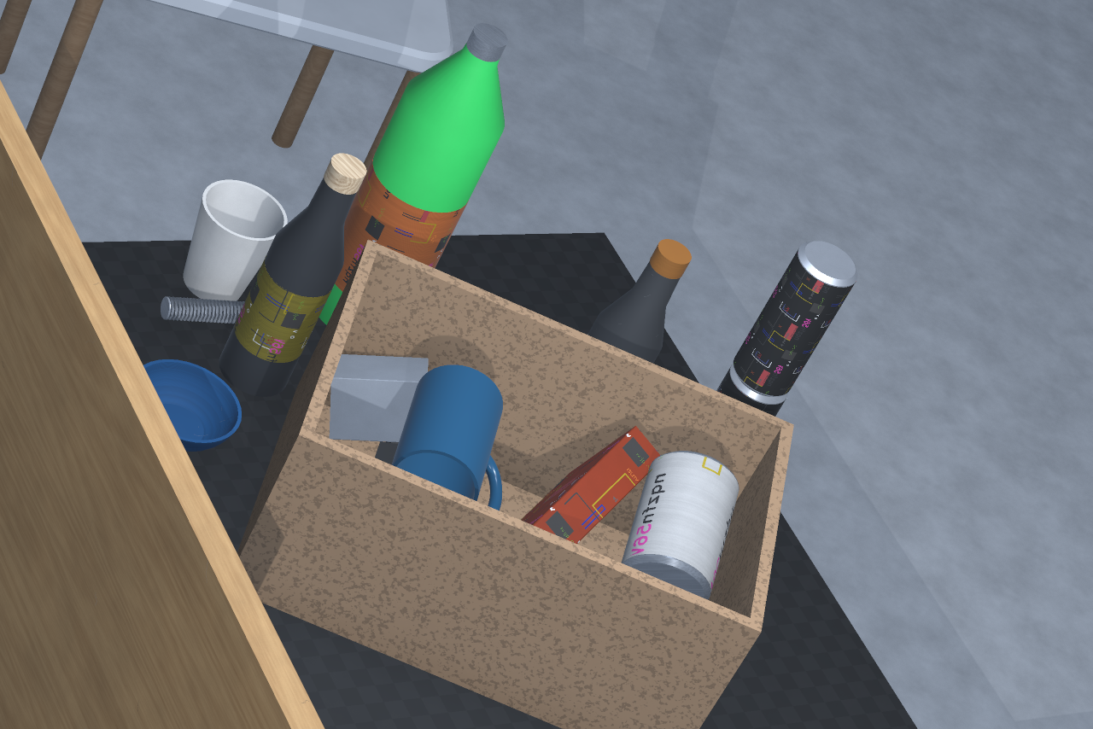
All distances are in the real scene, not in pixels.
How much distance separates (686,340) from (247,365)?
1632 millimetres

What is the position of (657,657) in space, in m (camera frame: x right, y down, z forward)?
(0.085, 0.225, 2.531)

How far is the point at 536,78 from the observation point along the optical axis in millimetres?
4600

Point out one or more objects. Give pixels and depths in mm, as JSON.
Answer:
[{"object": "mug", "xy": [453, 432], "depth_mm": 2530}, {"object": "block", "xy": [373, 396], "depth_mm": 2668}]

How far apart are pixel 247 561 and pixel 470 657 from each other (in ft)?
0.619

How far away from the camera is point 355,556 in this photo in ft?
8.259

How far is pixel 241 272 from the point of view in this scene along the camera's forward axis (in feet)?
9.102

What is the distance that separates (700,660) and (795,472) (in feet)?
5.468

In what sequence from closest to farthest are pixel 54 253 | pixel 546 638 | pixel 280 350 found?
pixel 54 253
pixel 546 638
pixel 280 350

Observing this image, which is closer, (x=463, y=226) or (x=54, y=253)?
(x=54, y=253)

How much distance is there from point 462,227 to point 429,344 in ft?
5.198

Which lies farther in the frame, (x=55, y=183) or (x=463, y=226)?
(x=463, y=226)

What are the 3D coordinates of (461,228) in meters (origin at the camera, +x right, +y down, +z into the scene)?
(-0.110, -0.176, 4.276)

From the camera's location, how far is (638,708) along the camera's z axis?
256.5 centimetres

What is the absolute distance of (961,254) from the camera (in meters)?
4.699

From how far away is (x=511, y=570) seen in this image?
98.49 inches

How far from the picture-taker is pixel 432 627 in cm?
254.9

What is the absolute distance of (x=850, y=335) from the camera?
444.4 centimetres
